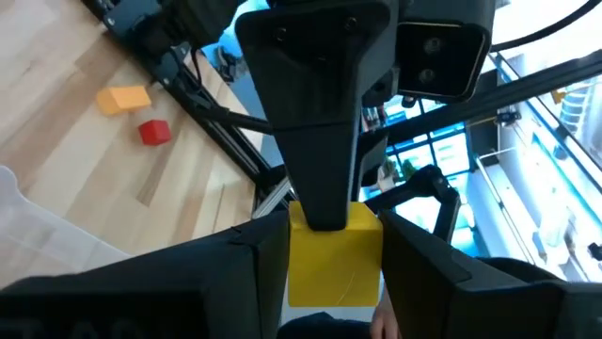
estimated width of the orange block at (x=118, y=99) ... 3.5 cm
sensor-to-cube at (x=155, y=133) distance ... 44.4 cm
